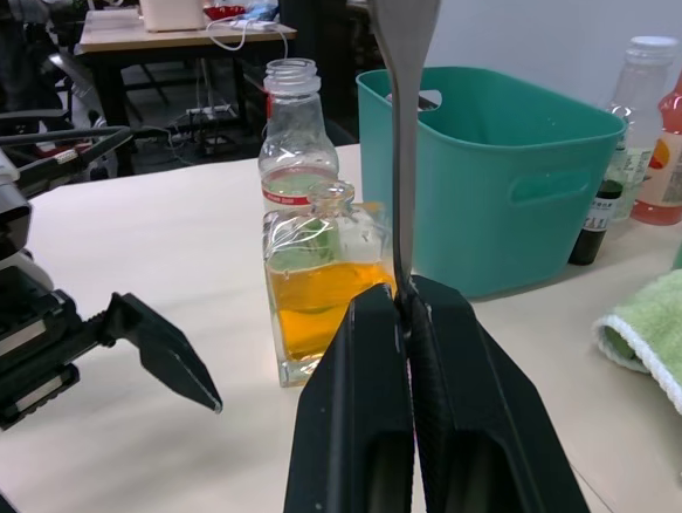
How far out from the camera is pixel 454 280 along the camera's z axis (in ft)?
1.28

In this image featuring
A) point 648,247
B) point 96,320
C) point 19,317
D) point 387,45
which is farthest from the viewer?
point 648,247

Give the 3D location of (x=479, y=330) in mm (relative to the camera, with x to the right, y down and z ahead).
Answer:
(22, 12, 72)

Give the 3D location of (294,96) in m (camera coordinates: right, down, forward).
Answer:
(-0.033, -0.112, 0.325)

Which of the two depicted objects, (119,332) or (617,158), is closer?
(119,332)

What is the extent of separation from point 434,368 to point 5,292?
202 millimetres

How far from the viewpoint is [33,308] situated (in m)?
0.20

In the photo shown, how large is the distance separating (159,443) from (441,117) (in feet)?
1.48

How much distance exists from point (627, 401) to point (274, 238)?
268mm

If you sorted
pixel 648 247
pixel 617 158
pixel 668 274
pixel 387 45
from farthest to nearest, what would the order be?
1. pixel 648 247
2. pixel 617 158
3. pixel 668 274
4. pixel 387 45

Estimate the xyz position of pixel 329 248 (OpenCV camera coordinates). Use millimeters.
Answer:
(-7, -5, 279)

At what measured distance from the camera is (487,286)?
0.39 m

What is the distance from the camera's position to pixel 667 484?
26.2cm

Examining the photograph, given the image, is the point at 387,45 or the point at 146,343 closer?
the point at 387,45

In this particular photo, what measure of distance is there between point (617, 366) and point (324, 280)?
0.773 feet

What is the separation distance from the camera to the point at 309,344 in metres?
0.31

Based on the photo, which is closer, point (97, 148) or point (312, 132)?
point (97, 148)

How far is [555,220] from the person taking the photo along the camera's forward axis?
37.1 centimetres

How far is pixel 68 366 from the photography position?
0.21 metres

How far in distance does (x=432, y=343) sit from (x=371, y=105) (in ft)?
1.35

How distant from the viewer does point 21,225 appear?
192 millimetres

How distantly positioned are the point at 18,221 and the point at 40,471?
0.17 metres

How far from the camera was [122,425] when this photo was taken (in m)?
0.30
